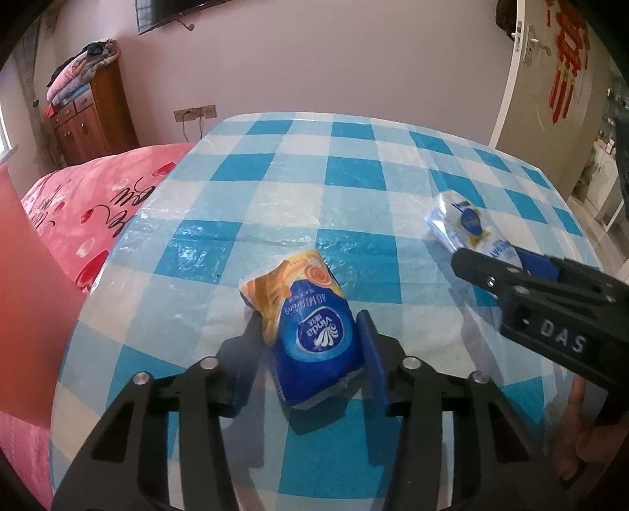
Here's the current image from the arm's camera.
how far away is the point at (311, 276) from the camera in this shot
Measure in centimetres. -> ~11.4 centimetres
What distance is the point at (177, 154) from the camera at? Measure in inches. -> ~19.0 inches
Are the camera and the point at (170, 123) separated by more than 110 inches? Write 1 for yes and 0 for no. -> 0
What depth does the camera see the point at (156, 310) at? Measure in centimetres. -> ~12.9 centimetres
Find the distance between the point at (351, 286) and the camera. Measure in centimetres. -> ~14.3 centimetres
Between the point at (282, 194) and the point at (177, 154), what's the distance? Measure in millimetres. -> ~457 millimetres
